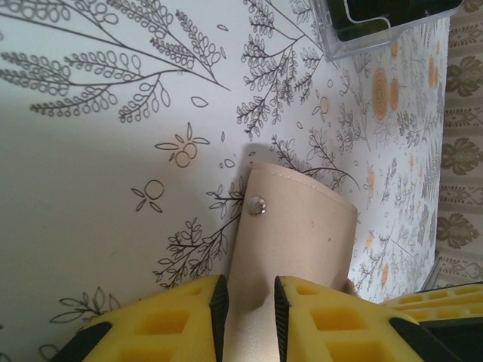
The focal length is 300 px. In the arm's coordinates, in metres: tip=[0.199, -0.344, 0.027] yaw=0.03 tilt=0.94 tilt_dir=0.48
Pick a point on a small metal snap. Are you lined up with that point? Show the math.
Small metal snap: at (257, 205)
Spot straight below the gripper: (242, 286)
Error right in the image ≈ 0.009 m
Error up in the image ≈ 0.026 m
Image right, in the arm's axes = (cos(yaw), sin(yaw)) = (cos(0.03), sin(0.03)) = (1.000, 0.030)
Image up, in the arm's axes = (-sin(yaw), cos(yaw)) = (-0.030, 1.000)
Move = error right × image right + error up × image up = 0.009 × (1.000, 0.030) + 0.026 × (-0.030, 1.000) = (0.008, 0.026) m
Target = tip + move = (0.199, -0.344) + (0.008, 0.026) = (0.207, -0.318) m
Length of the move = √(0.008² + 0.026²) = 0.027 m
Lined up (within 0.02 m)? 0.027 ≥ 0.02, so no
